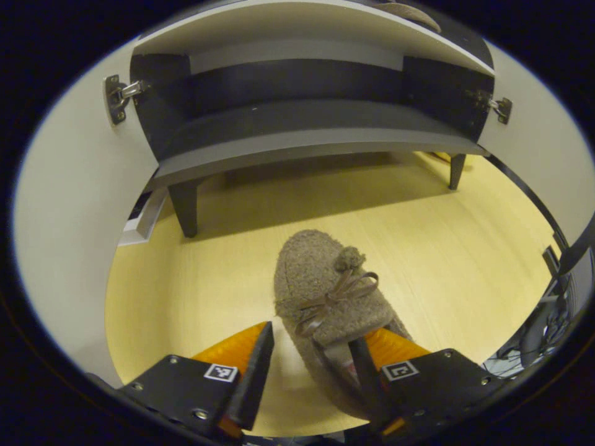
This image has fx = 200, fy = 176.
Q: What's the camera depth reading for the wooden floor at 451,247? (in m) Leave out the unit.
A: 0.252
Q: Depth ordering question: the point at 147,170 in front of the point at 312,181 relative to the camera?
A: yes
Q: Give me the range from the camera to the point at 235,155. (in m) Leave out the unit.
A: 0.175
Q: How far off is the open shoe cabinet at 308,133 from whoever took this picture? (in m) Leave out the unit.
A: 0.203
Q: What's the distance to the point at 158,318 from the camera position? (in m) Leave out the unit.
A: 0.190
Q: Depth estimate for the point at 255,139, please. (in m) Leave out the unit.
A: 0.198
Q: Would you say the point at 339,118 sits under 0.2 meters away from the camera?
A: no
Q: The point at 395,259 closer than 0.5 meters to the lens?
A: yes
